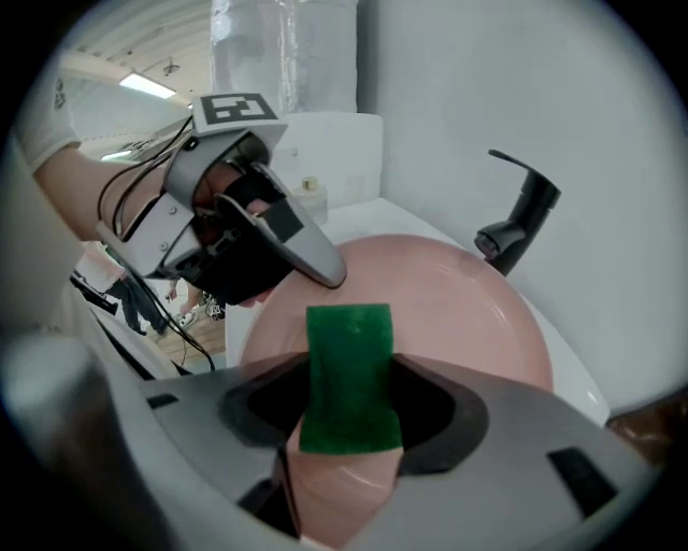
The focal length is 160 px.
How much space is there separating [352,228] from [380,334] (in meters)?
0.289

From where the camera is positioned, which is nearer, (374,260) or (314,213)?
(374,260)

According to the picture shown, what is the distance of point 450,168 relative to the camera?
265 millimetres

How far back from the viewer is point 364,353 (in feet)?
0.305

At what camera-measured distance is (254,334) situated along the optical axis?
0.095 metres

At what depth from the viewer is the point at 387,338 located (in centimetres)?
9.7

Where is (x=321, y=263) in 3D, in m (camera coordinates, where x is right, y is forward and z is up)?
(-0.019, 0.112, 0.008)

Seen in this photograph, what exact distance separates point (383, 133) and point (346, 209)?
23.8cm

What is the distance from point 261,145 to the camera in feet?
0.252

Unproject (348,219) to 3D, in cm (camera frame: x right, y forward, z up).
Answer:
(-0.2, 37.7, 13.4)

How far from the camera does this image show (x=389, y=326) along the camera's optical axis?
0.327 ft

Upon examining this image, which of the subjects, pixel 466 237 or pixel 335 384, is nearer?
pixel 335 384

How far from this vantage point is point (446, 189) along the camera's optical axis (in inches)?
11.57

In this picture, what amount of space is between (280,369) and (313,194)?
1.032 ft

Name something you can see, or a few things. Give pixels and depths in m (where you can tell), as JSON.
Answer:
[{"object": "green scrubber", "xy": [349, 377], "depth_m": 0.088}, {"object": "faucet", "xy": [521, 214]}, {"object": "plate", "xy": [457, 306], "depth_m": 0.133}]

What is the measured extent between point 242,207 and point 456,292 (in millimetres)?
186

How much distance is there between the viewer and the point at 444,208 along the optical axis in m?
0.316

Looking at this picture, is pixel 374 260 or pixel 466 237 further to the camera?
pixel 466 237
